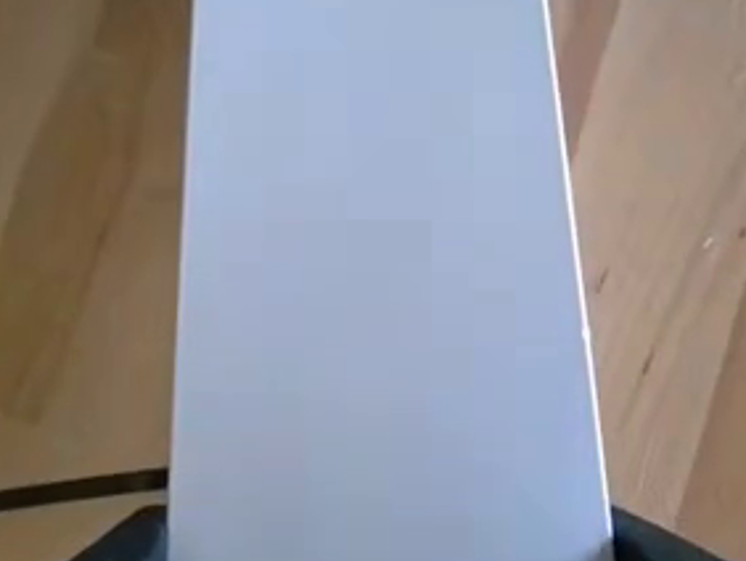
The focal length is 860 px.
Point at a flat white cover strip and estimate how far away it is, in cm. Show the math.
Location: (384, 374)
Opposite edges: (175, 399), (593, 399)
Apparent span = 593 − 175 = 418 px
Physical span ≈ 4.6 cm
Distance = focal length × physical span / apparent span = 860 × 4.6 / 418 = 9.5 cm
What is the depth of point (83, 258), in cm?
21.6
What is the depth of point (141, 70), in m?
0.218
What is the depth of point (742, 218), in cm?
19.0
